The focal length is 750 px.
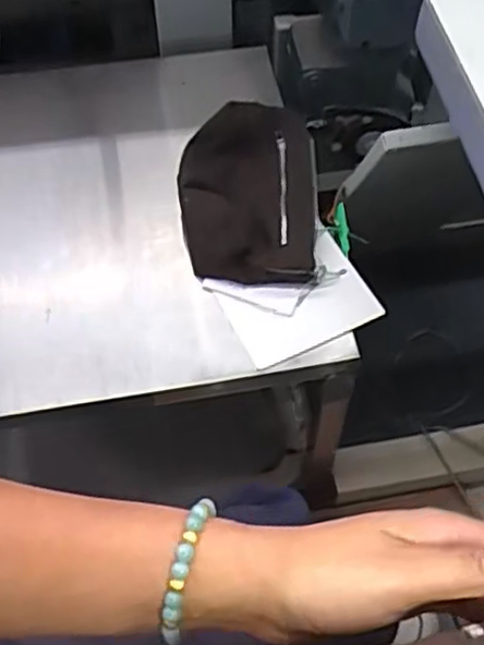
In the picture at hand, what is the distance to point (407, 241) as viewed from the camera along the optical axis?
3.734ft

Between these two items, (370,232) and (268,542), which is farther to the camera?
(370,232)

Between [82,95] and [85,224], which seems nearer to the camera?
[85,224]

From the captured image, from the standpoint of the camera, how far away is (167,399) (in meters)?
0.703

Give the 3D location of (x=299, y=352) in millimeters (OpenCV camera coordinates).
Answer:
(54, 28, 705)

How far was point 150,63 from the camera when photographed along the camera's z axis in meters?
0.906

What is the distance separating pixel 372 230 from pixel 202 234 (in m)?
0.354

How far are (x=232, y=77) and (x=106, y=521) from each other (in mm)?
702

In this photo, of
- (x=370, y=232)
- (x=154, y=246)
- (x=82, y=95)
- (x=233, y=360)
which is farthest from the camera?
(x=370, y=232)

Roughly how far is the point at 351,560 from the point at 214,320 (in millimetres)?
444

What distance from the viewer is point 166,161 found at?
800 mm

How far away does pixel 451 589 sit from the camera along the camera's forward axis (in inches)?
11.43

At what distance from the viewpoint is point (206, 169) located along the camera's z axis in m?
0.771

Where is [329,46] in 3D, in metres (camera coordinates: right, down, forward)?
(0.105, -0.329, 0.881)

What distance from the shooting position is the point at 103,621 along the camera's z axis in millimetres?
329

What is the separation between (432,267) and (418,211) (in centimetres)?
21.2

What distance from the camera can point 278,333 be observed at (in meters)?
0.711

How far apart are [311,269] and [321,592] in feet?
1.489

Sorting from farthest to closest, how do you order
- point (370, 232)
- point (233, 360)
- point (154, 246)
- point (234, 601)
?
point (370, 232) → point (154, 246) → point (233, 360) → point (234, 601)

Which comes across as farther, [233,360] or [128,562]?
[233,360]

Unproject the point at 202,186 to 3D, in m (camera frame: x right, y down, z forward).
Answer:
(-0.040, -0.139, 0.764)

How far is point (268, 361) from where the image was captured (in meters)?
0.701

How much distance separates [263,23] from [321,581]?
0.894m
